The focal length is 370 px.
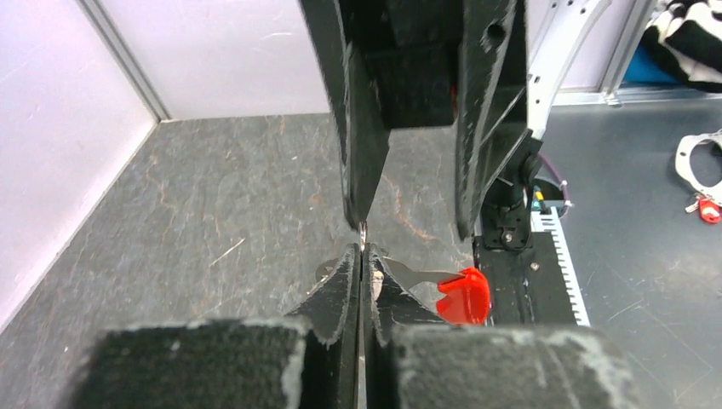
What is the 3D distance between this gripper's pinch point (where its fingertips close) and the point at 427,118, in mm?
96

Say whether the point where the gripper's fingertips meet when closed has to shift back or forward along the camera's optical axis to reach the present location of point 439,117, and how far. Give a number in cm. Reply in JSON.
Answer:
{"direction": "forward", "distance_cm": 5.5}

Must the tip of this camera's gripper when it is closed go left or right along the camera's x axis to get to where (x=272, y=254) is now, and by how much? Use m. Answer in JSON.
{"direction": "left", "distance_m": 0.149}

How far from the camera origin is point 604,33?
2.217ft

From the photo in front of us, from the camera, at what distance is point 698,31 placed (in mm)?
639

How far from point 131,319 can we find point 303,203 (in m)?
0.312

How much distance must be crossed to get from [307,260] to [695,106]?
0.770m

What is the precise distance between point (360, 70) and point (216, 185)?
1.981 feet

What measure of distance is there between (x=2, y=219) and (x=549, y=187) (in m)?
0.878

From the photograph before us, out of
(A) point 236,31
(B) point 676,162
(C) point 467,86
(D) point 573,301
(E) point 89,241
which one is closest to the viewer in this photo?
(C) point 467,86

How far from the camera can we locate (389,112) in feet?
0.685

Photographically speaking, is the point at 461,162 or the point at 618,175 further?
the point at 618,175

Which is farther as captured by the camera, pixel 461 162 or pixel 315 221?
pixel 315 221

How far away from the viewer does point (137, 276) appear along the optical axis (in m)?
0.588

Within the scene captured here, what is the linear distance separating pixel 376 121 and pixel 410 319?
0.138 metres

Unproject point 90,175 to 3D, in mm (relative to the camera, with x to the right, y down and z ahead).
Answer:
(-552, -61, 728)

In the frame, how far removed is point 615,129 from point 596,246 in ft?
0.936

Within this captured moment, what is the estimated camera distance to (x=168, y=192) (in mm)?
709

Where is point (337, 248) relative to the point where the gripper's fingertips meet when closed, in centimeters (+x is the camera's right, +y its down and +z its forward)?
(-4.4, 4.8, 43.0)

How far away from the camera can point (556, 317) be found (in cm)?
46.4

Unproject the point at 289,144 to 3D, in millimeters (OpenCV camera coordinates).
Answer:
(-159, -127, 763)

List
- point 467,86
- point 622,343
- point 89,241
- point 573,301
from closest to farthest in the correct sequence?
point 467,86, point 622,343, point 573,301, point 89,241

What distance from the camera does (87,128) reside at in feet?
2.361

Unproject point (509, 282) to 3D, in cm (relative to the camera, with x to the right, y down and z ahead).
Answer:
(19.6, 10.5, 50.5)

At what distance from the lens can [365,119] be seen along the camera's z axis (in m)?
0.182

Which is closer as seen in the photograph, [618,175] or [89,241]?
[618,175]

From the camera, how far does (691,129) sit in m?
0.652
